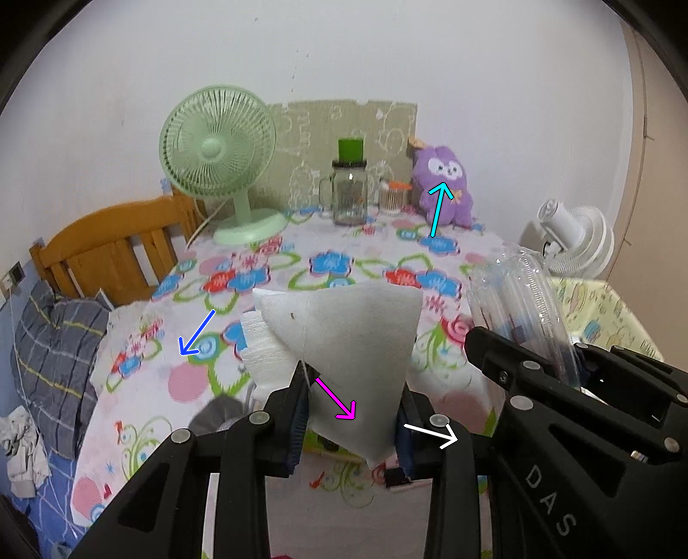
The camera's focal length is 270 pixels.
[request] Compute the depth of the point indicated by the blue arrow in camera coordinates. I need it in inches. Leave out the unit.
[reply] 11.1
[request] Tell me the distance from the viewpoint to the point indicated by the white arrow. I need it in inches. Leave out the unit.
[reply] 2.5
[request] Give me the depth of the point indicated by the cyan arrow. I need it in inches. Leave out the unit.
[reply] 20.9
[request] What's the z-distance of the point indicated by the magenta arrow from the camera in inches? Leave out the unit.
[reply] 3.4
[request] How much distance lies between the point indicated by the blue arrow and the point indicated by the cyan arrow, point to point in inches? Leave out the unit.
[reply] 23.3
